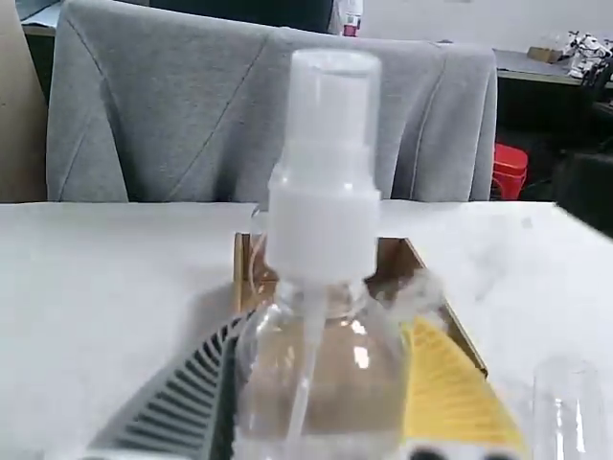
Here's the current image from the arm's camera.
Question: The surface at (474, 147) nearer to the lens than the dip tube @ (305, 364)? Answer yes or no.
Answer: no

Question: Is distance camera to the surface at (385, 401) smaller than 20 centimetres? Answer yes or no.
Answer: yes

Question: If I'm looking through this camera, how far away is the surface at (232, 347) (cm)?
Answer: 10.5 centimetres

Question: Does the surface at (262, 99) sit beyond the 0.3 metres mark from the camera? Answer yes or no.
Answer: yes

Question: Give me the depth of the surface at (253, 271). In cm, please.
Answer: 37.2 centimetres

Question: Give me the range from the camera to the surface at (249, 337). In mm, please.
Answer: 102 millimetres

